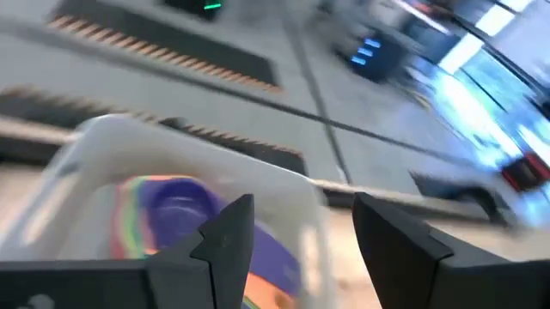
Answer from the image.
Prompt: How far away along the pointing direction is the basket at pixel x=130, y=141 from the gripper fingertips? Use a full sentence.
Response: The gripper's remaining advance to be level with the basket at pixel x=130, y=141 is 131 mm.

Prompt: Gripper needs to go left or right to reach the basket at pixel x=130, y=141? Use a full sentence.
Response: To reach the basket at pixel x=130, y=141, the hand has to go left.

